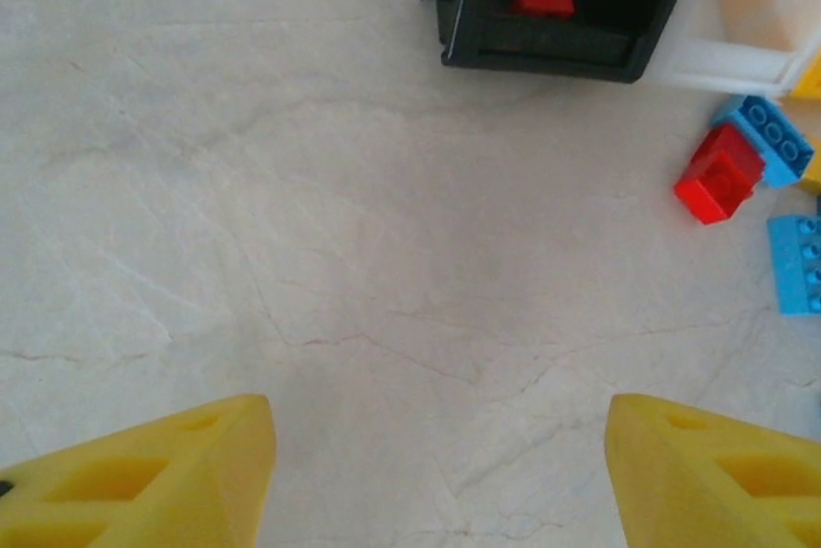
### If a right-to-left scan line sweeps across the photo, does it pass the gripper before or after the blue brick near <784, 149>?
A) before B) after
B)

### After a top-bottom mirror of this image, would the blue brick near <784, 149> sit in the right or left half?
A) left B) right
B)

